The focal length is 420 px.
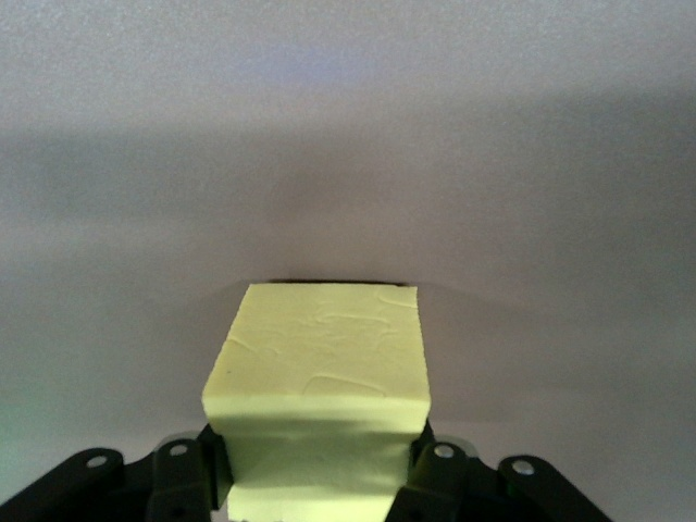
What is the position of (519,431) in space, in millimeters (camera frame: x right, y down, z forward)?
(79, 78, 196)

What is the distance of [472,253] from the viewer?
0.158 meters

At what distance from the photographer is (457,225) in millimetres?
154

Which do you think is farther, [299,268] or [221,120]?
[299,268]

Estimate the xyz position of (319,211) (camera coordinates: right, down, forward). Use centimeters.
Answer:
(-1.2, -2.0, 15.6)

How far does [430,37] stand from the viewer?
12.8 cm

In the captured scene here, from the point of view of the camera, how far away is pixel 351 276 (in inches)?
6.54

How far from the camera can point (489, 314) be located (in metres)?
0.169

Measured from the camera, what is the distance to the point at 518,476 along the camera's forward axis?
103 millimetres

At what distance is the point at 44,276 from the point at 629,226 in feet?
0.755

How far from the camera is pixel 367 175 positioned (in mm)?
148

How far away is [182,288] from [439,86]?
0.124m

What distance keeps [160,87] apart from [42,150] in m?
0.053

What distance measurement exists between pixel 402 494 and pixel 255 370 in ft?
0.177

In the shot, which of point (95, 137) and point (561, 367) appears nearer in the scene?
point (95, 137)

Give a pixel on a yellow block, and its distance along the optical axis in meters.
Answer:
(315, 349), 0.129 meters

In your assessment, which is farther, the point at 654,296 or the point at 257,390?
the point at 654,296

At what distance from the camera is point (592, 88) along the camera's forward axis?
13.2cm
